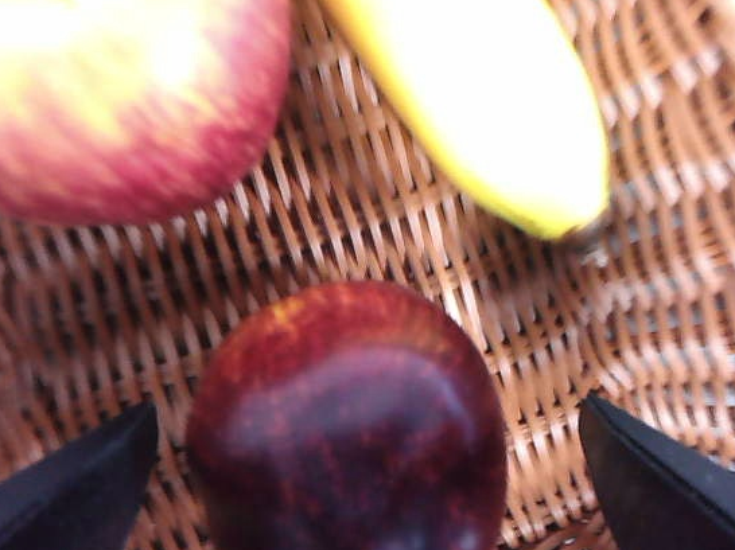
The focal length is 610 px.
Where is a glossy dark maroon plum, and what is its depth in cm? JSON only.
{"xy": [349, 436], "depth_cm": 9.4}
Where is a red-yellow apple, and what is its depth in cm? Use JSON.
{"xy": [98, 73], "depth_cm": 8.5}
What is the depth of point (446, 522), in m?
0.10
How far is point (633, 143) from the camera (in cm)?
13.3
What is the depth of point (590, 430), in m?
0.12
